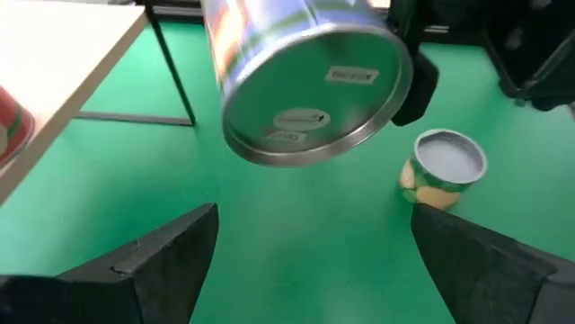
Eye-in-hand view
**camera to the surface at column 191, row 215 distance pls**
approximately 9.2 cm

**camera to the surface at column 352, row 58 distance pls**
approximately 9.3 cm

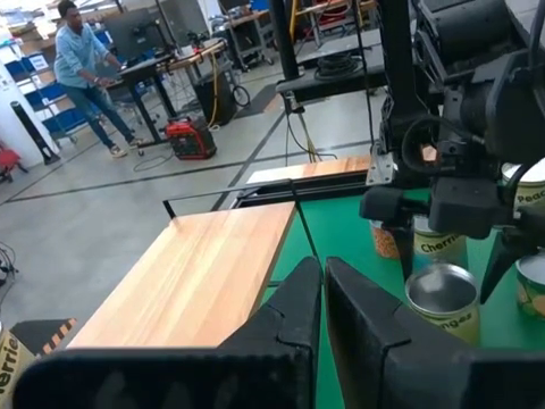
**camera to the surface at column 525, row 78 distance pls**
approximately 23.7 cm

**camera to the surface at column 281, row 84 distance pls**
approximately 114.8 cm

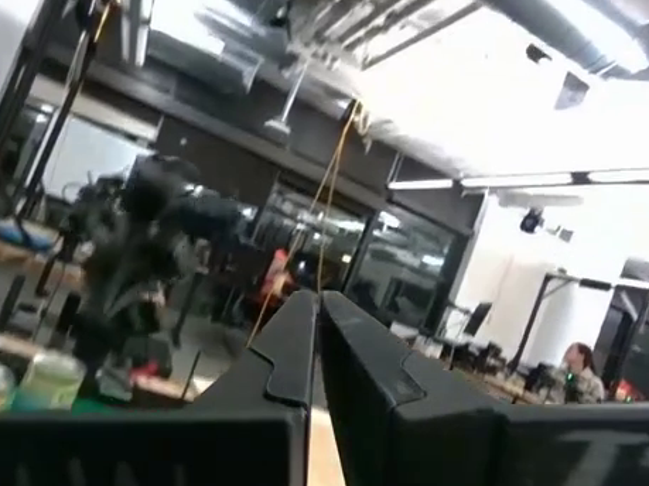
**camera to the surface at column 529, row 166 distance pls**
approximately 395.1 cm

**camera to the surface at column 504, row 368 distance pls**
approximately 374.4 cm

